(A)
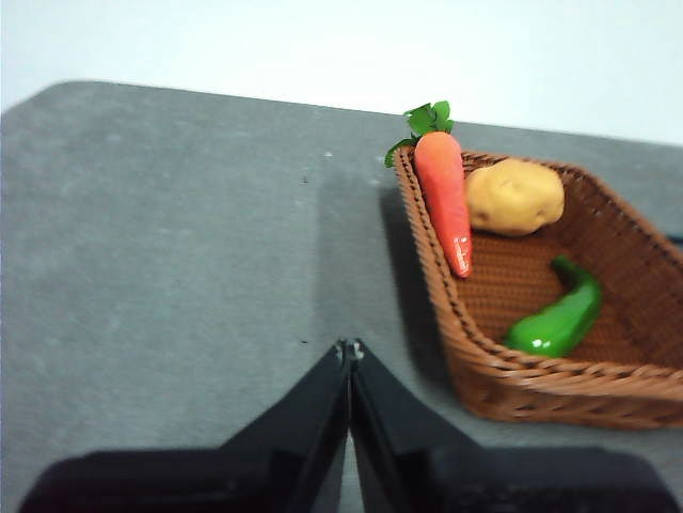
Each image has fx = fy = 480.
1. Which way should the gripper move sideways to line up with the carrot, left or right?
right
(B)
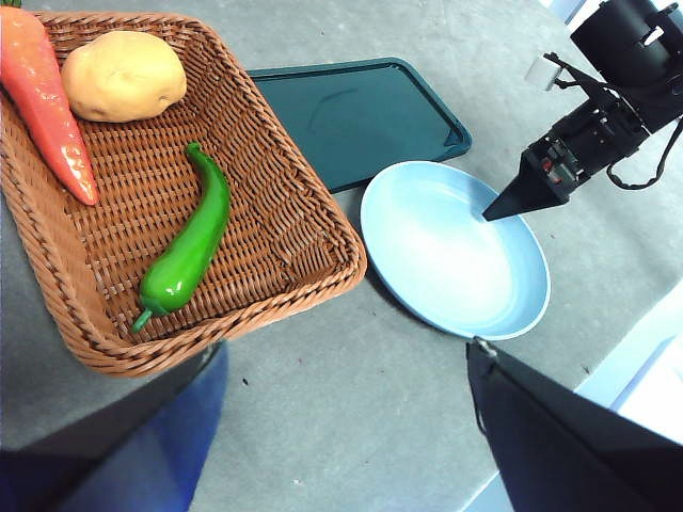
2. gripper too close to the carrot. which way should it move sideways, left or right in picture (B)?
right
